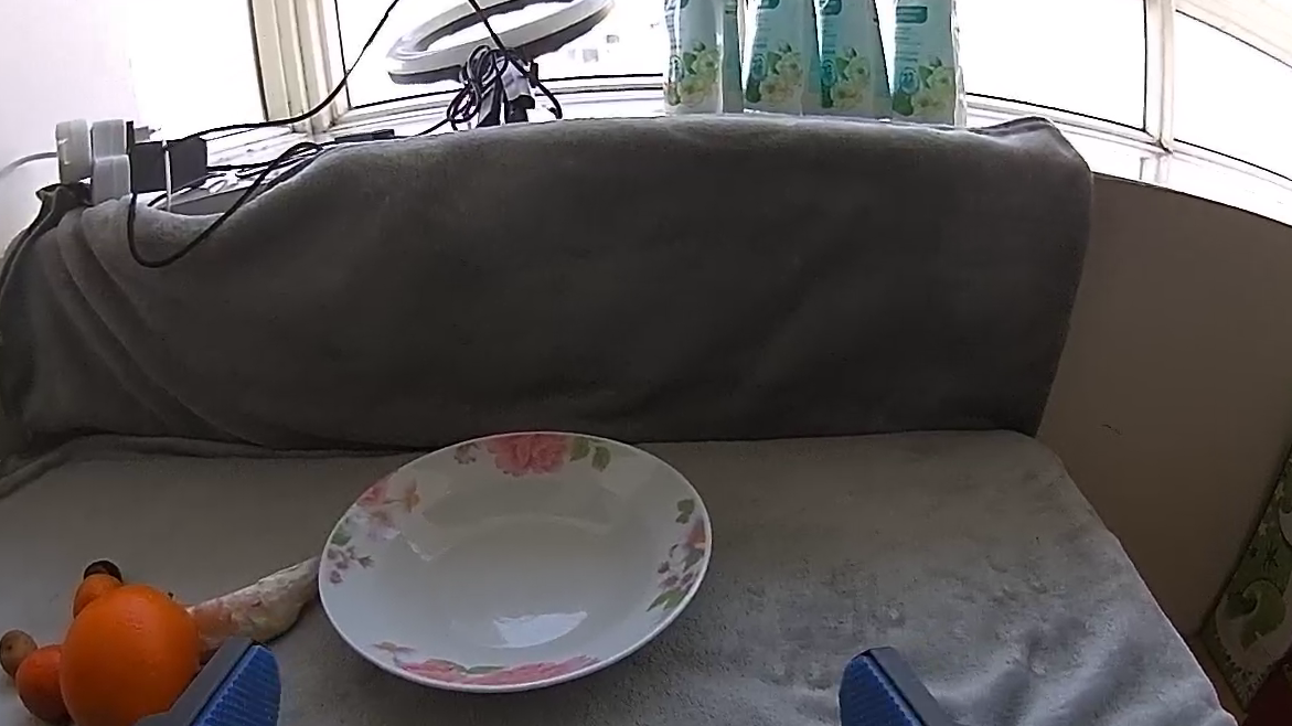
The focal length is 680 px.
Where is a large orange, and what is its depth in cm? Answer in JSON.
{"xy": [130, 652], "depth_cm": 23.3}
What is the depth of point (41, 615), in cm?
32.1
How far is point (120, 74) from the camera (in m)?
0.58
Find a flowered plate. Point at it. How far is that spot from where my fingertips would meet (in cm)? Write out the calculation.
Where the fingertips would meet: at (560, 642), depth ≈ 12.9 cm
Flowered plate: at (529, 557), depth ≈ 33.2 cm
Forward = object depth − fingertip depth = 33.2 − 12.9 = 20.3 cm
Right of the fingertips ≈ -1.4 cm
Down from the fingertips ≈ 1.4 cm
Distance = √(forward² + right² + down²) = √(20.3² + (-1.4)² + 1.4²) = 20.4 cm
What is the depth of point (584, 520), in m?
0.35
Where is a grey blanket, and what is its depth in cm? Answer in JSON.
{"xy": [706, 278], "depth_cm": 36.4}
